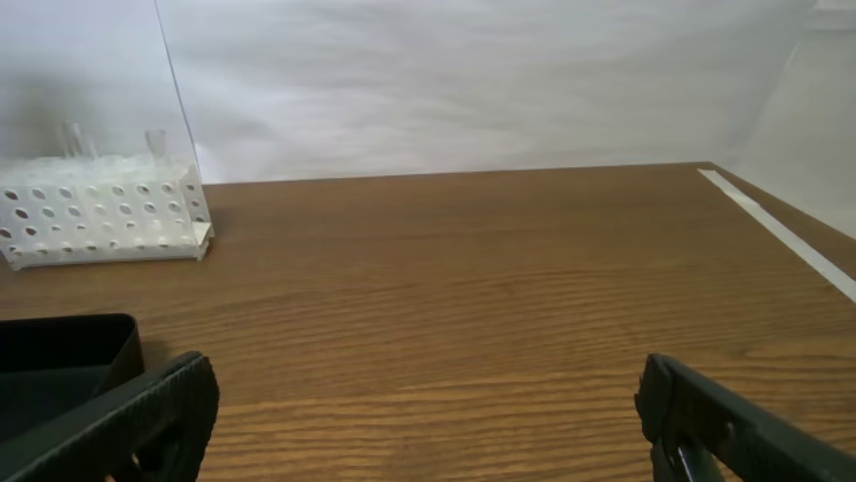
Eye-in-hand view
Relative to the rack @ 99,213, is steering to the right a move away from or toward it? away from
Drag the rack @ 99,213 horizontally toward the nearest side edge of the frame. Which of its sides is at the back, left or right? right
